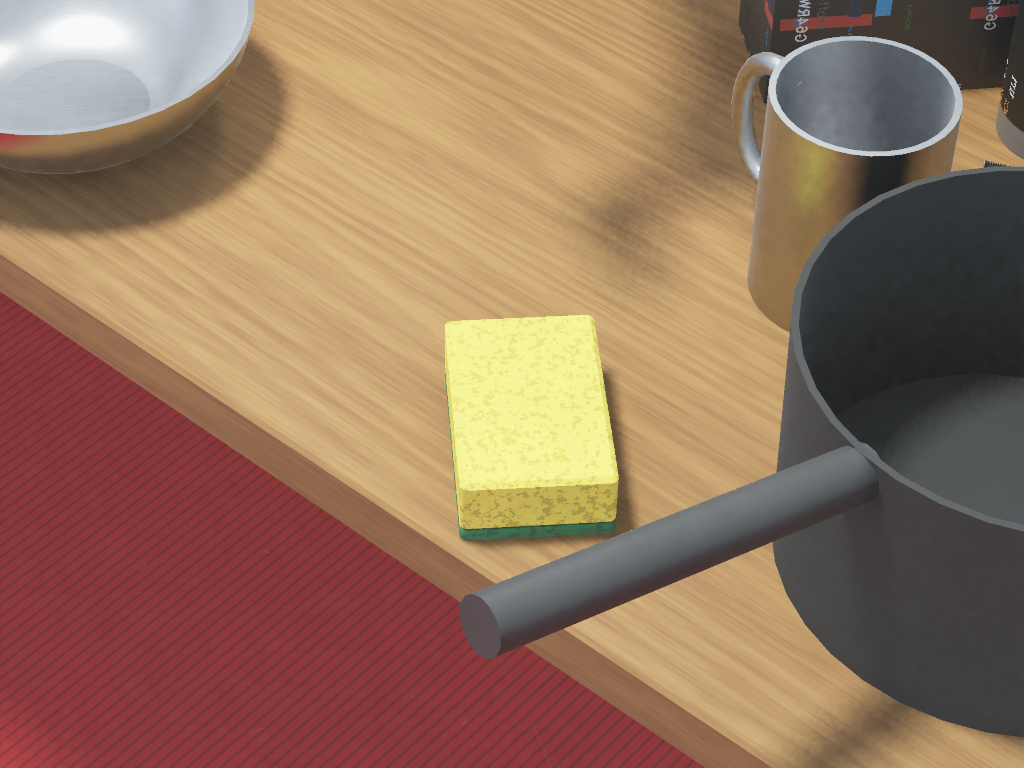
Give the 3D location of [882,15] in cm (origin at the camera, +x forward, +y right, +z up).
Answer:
(115.7, 17.5, 17.4)

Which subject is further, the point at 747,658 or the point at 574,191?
the point at 574,191

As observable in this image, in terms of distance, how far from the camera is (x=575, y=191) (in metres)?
1.14

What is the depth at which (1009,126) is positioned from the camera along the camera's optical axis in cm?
115.8

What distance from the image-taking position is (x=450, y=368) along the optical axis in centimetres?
100.8

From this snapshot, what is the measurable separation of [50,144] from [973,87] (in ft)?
1.47

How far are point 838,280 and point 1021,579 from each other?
0.17 m

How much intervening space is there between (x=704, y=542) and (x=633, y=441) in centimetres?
21.0

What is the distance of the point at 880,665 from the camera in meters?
0.92

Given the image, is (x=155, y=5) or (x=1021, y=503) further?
(x=155, y=5)

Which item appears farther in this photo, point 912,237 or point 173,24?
point 173,24

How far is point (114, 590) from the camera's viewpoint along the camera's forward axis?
1.78 metres

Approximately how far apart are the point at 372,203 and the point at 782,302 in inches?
7.85

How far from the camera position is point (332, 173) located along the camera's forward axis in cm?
114.4

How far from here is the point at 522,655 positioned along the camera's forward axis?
5.731ft

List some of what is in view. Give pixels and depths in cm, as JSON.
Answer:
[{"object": "mug", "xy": [824, 177], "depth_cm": 100.5}]

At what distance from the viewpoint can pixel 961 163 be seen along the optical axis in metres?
1.16

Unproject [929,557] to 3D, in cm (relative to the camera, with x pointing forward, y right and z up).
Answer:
(86.6, 14.8, -6.1)
